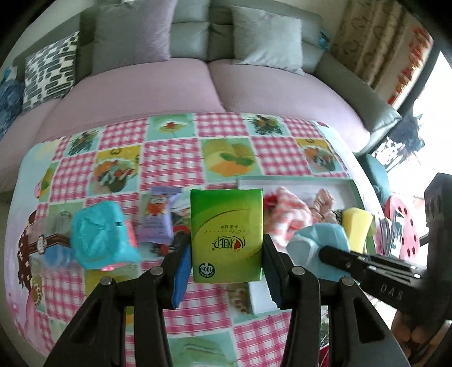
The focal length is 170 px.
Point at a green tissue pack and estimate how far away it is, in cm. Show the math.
Pixel: (226, 218)
Endpoints: (191, 236), (262, 235)
Size in the image = sqrt((262 - 191)^2 + (236 - 235)^2) = 71 px
Real size: about 4.4 cm
Distance from the camera = focal length * real size / size in the image = 170 * 4.4 / 71 = 10.5 cm
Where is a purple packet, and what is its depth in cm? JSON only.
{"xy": [156, 226], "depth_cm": 24.0}
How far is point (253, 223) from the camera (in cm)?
10.4
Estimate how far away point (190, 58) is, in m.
0.686
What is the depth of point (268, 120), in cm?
44.0
